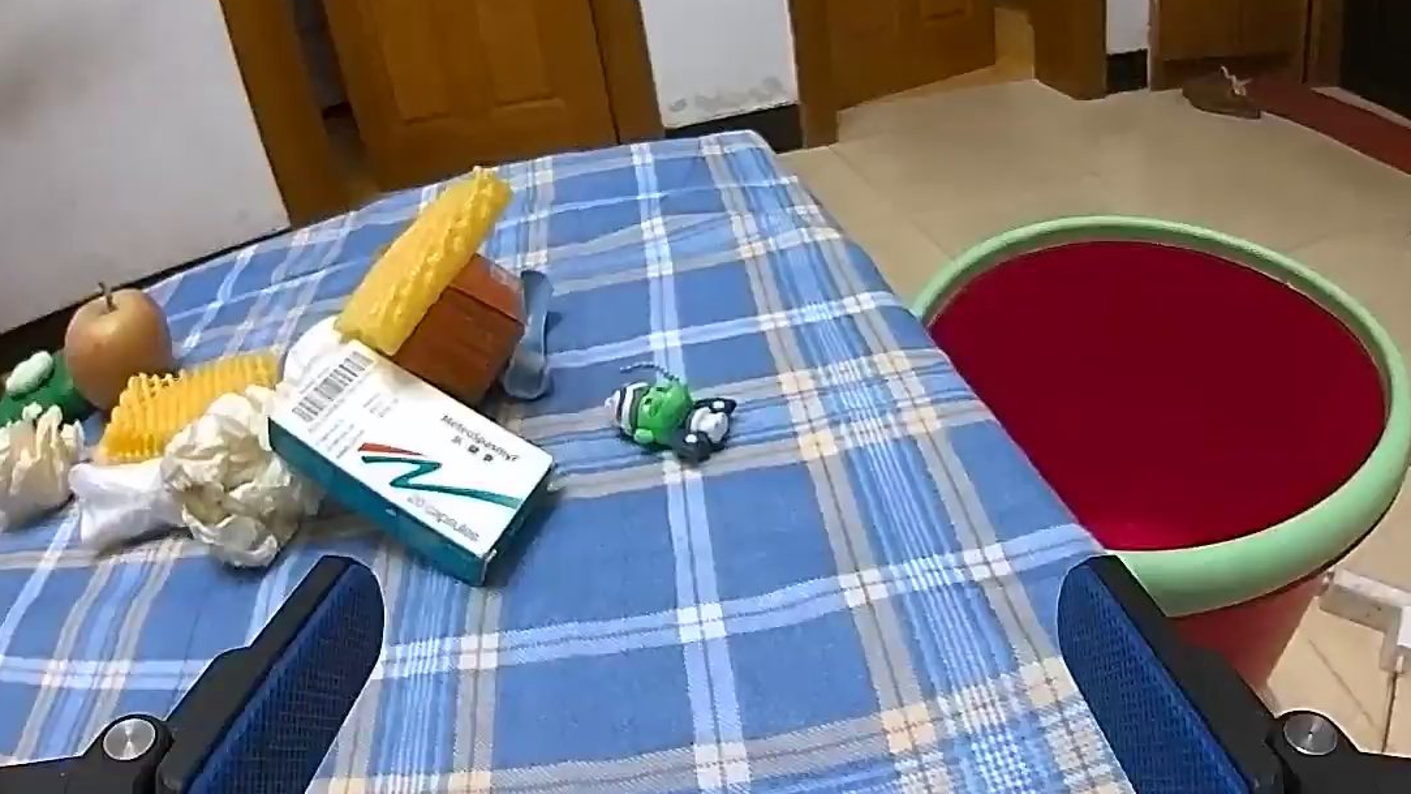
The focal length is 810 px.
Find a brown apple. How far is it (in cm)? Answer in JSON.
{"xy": [119, 335], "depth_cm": 34.2}
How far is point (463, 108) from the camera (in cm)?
211.4
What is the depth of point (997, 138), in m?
1.97
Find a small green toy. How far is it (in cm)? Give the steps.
Position in the image: (654, 412)
Endpoints: (614, 392), (726, 439)
Apparent size = sqrt((726 - 614)^2 + (439 - 392)^2) = 121 px
Real size ≈ 4.4 cm
Distance from the camera = focal length * real size / apparent size = 810 * 4.4 / 121 = 29.5 cm
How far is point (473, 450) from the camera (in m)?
0.26
